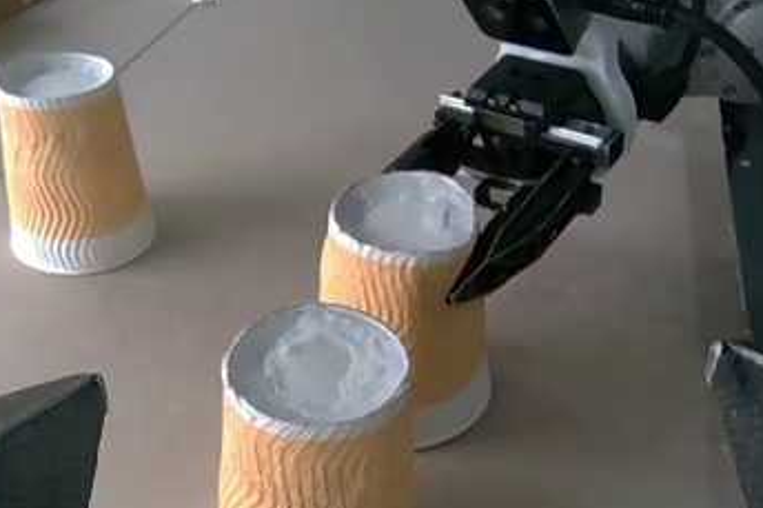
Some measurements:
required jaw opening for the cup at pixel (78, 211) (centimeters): 6.0
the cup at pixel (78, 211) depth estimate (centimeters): 41.2
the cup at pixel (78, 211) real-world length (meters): 0.102
